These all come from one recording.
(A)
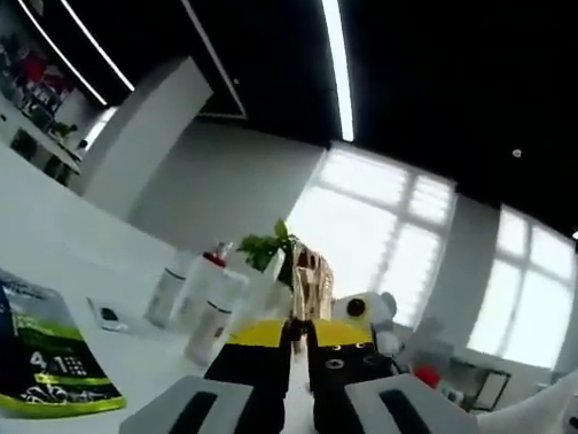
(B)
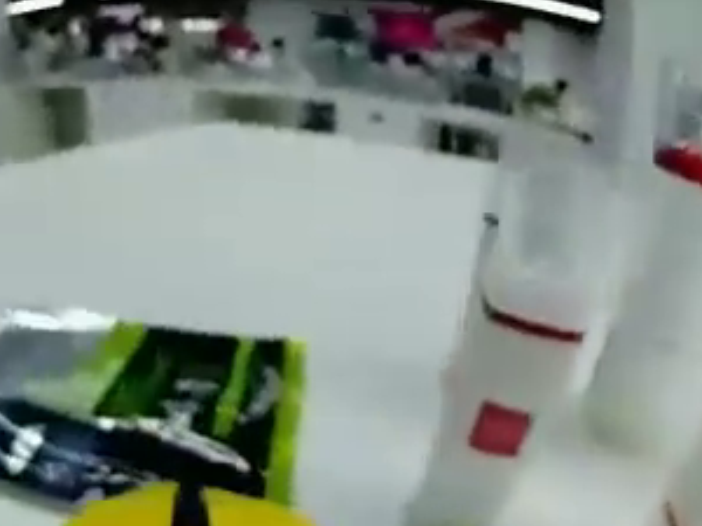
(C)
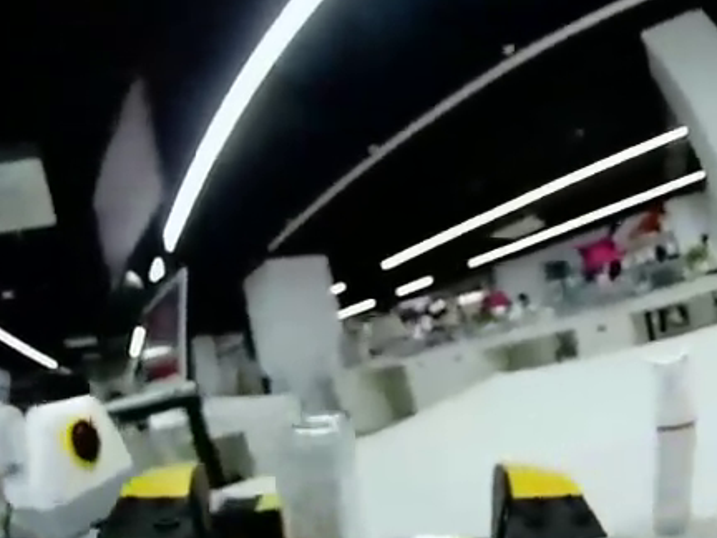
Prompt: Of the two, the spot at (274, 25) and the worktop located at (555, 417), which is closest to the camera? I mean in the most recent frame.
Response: the worktop located at (555, 417)

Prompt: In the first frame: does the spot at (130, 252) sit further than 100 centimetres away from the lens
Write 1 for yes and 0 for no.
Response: 0

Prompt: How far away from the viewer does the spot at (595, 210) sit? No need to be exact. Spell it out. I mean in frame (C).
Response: four hundred thirty-nine centimetres

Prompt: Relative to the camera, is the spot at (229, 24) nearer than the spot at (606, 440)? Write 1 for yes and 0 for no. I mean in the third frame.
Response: 0

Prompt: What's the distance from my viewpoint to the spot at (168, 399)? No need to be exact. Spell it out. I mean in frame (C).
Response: fifty-eight centimetres

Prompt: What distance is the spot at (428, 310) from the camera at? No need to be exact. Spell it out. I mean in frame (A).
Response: one hundred ninety-three centimetres

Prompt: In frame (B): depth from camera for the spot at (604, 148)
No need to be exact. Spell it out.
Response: two hundred thirty-eight centimetres

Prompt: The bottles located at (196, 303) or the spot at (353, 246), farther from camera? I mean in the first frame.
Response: the spot at (353, 246)

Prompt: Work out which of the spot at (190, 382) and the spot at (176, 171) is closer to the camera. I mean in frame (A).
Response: the spot at (190, 382)

